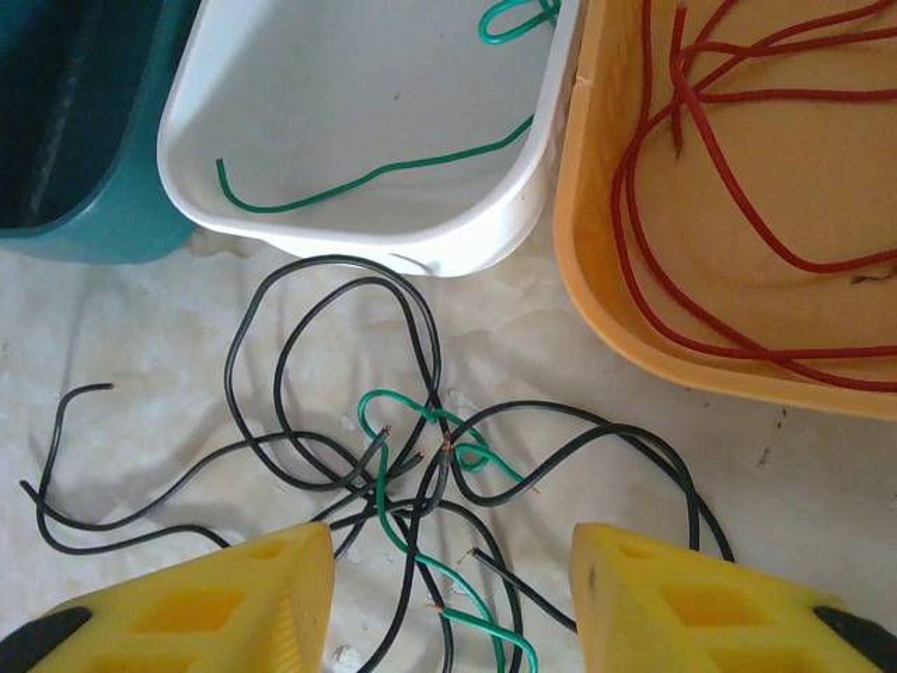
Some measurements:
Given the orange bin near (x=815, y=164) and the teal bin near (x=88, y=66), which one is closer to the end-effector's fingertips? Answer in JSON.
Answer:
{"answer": "orange bin"}
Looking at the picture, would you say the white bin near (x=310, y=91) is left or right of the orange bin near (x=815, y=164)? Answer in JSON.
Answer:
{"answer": "left"}
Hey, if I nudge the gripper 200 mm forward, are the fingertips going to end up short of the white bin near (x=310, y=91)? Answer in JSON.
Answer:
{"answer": true}
